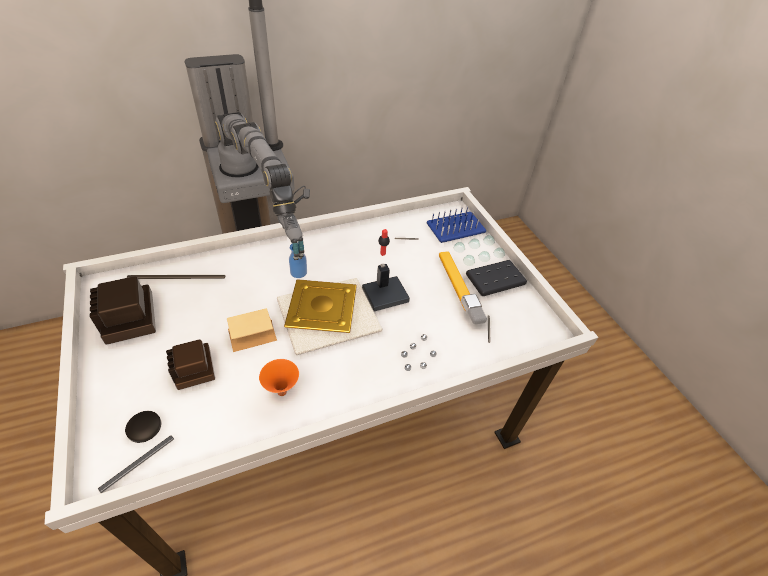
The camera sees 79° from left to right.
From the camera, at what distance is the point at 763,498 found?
2016 millimetres

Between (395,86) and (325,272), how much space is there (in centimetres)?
106.9

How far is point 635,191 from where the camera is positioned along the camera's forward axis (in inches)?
91.85

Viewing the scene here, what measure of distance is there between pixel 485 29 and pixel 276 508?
2.32 metres

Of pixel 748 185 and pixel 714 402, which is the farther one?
pixel 714 402

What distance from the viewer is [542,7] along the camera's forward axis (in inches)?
87.88

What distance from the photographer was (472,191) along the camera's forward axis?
2.94m

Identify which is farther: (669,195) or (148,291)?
(669,195)

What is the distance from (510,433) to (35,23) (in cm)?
235.3

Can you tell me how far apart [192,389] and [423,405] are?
687 millimetres

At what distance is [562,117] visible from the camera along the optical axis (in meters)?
2.67

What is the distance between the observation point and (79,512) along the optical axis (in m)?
1.09

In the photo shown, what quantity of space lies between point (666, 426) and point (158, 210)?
263.8cm

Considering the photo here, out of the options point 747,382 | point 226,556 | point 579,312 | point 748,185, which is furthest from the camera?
point 579,312

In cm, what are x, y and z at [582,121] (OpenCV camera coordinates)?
(108.7, -91.2, 254.3)

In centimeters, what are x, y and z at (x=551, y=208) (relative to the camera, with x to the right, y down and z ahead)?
(106.0, -50.3, 293.9)

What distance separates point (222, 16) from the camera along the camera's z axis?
5.760 ft

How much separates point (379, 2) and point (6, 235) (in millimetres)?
1890

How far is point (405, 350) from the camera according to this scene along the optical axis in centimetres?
151.9

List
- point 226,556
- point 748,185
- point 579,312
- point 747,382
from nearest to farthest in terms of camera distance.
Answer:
point 226,556 → point 748,185 → point 747,382 → point 579,312

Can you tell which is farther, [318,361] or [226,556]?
[226,556]

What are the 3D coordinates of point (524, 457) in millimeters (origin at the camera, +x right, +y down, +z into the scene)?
(626, 756, 2070)

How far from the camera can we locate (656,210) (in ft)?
7.37
